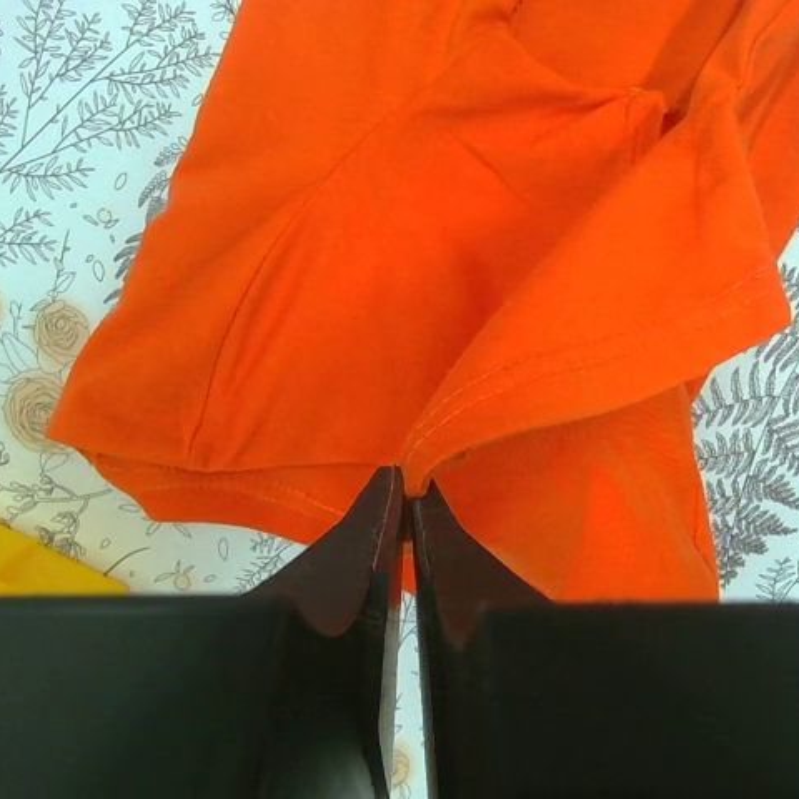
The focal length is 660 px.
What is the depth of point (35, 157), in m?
0.27
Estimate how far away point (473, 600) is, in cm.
7.7
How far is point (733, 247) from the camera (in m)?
0.20
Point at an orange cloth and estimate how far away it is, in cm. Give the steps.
Position in the image: (465, 240)
Edges: (192, 141), (767, 337)
Size in the image = √((767 − 192)² + (337 − 141)²) = 607 px
Real size ≈ 22.1 cm
Depth = focal length × real size ÷ size in the image = 660 × 22.1 ÷ 607 = 24.0 cm
